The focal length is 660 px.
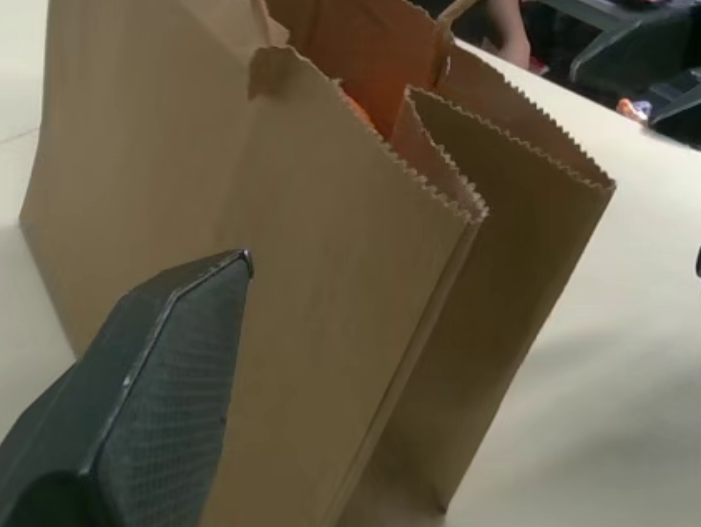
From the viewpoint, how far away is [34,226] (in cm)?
27.4

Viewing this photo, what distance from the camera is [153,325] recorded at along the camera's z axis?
7.2 centimetres

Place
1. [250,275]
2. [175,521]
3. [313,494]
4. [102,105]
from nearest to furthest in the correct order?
[175,521], [250,275], [313,494], [102,105]

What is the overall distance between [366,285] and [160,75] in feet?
0.296

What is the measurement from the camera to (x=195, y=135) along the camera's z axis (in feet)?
0.540

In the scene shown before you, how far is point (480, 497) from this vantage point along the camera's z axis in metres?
0.233

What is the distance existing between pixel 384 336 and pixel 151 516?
2.50 inches

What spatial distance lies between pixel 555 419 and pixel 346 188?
18.6cm

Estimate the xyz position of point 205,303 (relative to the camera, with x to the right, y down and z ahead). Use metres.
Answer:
(-0.018, 0.005, 0.084)

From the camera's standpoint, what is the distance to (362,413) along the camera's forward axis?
5.13 inches

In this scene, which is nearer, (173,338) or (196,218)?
(173,338)

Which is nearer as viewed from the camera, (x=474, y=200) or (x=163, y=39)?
(x=474, y=200)

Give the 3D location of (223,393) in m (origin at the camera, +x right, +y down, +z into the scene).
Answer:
(-0.017, 0.017, 0.089)

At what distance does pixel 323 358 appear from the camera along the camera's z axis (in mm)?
137

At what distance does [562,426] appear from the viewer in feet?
0.884

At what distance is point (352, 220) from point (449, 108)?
3.2 cm

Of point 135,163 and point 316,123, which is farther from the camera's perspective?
point 135,163

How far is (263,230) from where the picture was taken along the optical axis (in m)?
0.148

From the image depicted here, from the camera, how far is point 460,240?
10.7cm

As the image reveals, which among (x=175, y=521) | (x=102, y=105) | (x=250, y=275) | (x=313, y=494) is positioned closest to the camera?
(x=175, y=521)

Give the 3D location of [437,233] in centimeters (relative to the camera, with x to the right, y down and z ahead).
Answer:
(1.5, -0.5, 11.1)

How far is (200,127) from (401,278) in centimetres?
7.3

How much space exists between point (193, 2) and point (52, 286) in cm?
14.4
